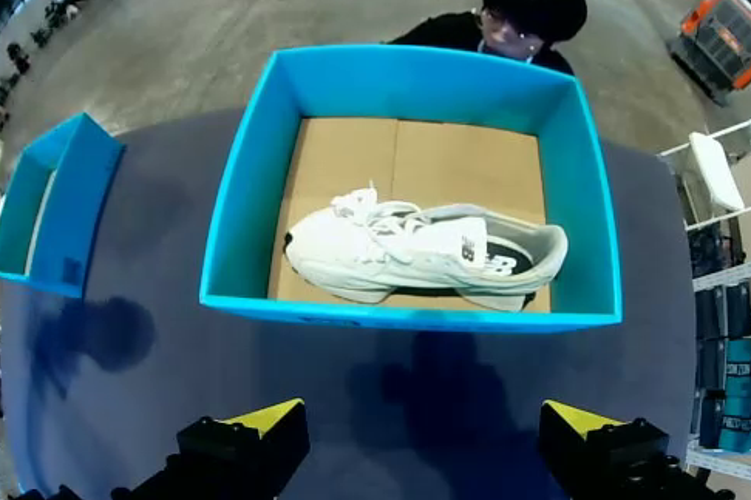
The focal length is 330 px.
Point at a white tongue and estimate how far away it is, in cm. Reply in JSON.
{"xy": [459, 236], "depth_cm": 29.2}
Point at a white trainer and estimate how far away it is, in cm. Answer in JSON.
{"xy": [363, 249], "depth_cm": 29.9}
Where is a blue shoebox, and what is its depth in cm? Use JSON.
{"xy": [397, 82], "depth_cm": 34.6}
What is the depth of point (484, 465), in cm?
35.6
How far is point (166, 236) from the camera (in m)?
0.37
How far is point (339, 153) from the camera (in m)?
0.40
